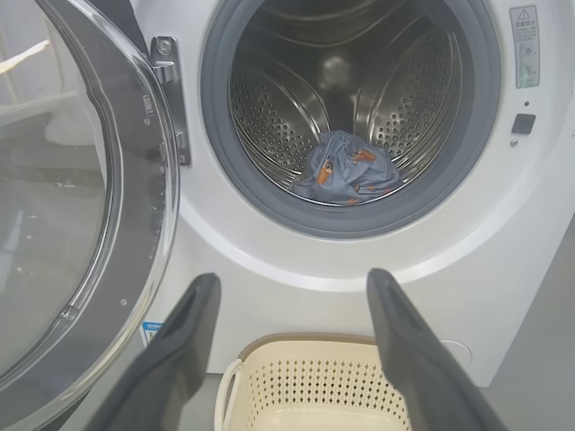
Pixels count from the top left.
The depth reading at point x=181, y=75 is 394 millimeters.
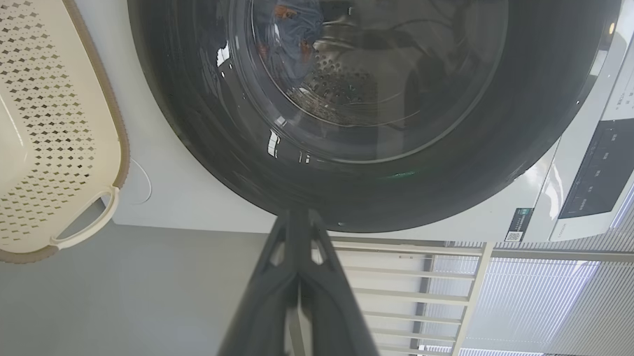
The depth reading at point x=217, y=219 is 540 millimeters.
